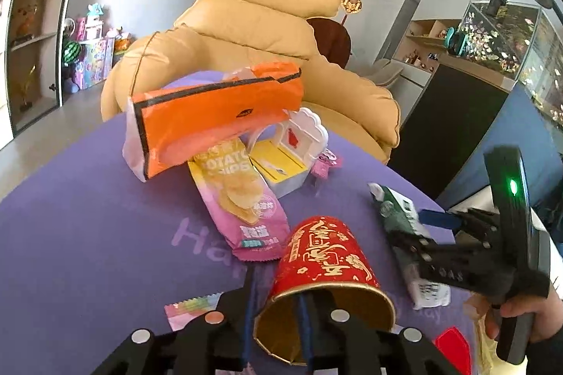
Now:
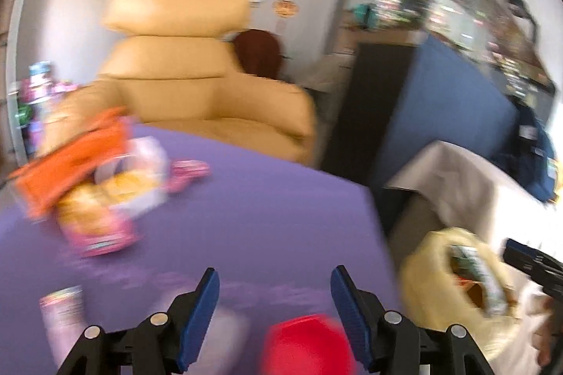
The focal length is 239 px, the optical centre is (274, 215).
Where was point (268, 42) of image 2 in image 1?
[340, 34]
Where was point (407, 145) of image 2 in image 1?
[476, 178]
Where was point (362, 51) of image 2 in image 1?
[446, 74]
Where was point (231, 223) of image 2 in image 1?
[370, 225]
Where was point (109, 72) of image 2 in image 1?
[190, 24]
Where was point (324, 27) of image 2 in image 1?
[387, 31]
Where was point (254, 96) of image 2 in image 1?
[348, 90]
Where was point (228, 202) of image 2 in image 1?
[361, 202]
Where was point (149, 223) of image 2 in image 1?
[295, 209]
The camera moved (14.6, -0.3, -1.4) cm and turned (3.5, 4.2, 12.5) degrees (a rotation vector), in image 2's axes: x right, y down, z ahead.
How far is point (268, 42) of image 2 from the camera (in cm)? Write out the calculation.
Match in image 1: (340, 34)
Lens distortion: too large to triangulate
Estimated depth ≈ 159.3 cm
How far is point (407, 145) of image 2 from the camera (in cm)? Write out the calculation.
Match in image 1: (476, 178)
Lens distortion: too large to triangulate
Estimated depth ≈ 56.0 cm
